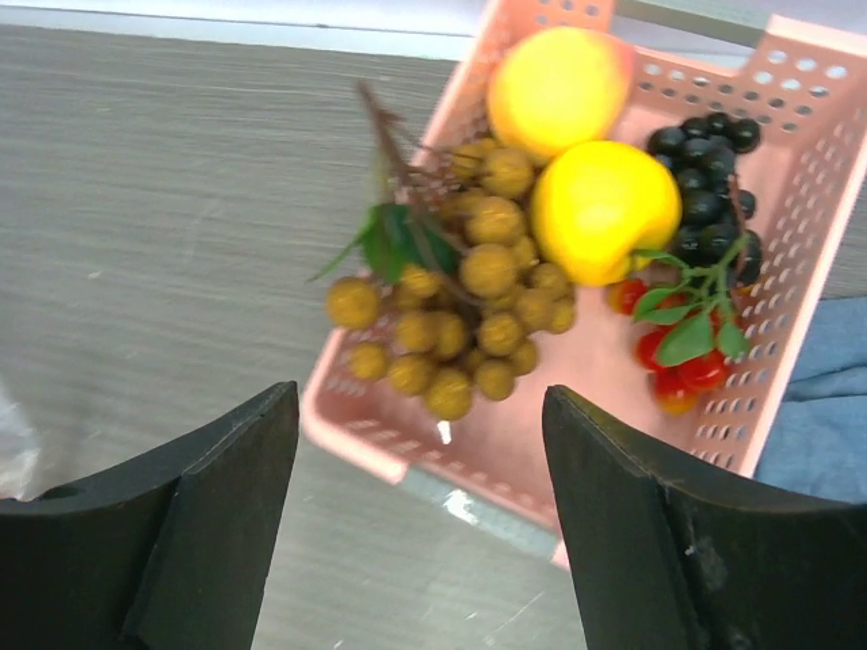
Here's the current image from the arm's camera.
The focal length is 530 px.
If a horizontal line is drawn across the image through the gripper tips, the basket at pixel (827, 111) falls above it.
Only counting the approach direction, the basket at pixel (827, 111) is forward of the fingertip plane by 205 mm.
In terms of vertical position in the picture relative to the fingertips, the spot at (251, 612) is further down.
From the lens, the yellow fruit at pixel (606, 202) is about 277 mm away.
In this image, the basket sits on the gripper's right.
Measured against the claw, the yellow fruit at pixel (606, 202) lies right.
